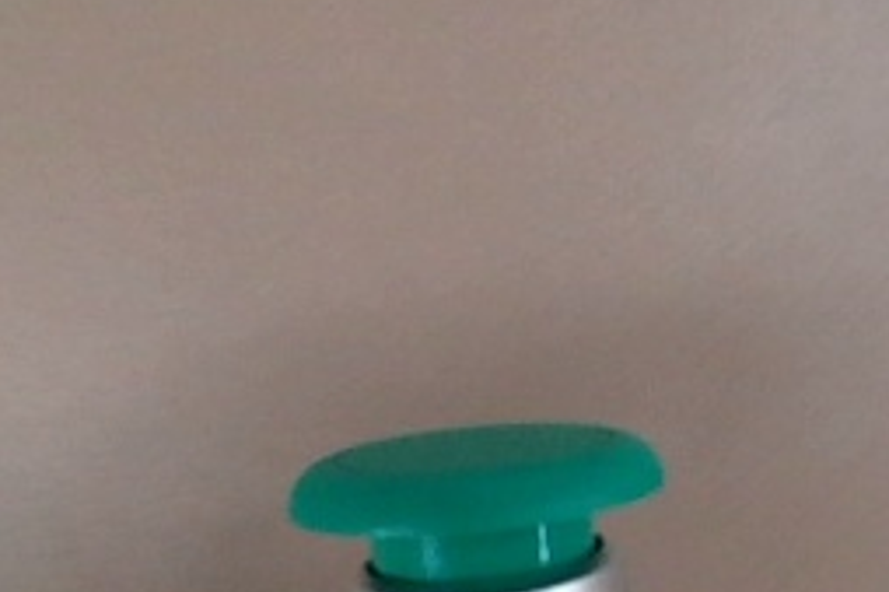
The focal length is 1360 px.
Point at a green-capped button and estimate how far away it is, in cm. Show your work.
Pixel: (481, 509)
Opposite edges: (304, 528), (648, 494)
Span in pixels = sqrt((648 - 304)^2 + (528 - 494)^2) = 346 px
Physical span ≈ 3.5 cm
Distance = focal length * physical span / span in pixels = 1360 * 3.5 / 346 = 13.8 cm
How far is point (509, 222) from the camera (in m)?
0.320
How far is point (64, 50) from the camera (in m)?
0.320
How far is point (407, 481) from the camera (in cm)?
13.4
